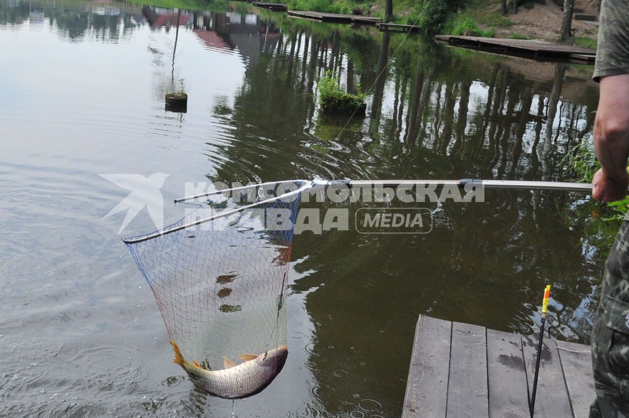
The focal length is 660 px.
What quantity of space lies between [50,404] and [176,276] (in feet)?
7.41

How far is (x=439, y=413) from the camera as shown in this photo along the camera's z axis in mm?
3688

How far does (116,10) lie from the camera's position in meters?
44.5

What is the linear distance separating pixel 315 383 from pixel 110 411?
151 centimetres

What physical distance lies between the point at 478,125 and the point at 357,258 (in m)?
7.90

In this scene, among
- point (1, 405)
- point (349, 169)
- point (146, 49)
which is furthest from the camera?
point (146, 49)

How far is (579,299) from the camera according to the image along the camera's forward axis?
662 centimetres

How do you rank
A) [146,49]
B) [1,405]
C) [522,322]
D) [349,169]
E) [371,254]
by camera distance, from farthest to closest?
[146,49]
[349,169]
[371,254]
[522,322]
[1,405]

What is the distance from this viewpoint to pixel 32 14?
36.4 meters

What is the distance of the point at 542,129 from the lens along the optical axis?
14103 mm

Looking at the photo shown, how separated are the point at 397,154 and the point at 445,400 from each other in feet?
25.7

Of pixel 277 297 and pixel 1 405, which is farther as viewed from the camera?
pixel 277 297

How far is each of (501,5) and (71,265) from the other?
34094 mm

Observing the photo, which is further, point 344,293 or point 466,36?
point 466,36

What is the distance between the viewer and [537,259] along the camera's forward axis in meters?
7.48

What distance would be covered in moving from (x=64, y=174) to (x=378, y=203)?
14.4ft

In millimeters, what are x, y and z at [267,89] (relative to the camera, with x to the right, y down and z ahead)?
(-1226, -3114, 17098)

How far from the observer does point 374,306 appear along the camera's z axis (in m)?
6.25

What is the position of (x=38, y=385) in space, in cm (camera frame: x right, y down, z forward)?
(-199, 128, 470)

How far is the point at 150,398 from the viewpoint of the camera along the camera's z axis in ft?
15.3

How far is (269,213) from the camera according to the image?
28.1 feet

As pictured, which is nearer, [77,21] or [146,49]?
[146,49]

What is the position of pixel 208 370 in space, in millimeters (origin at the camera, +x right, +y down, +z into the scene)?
(-655, 998, 4059)
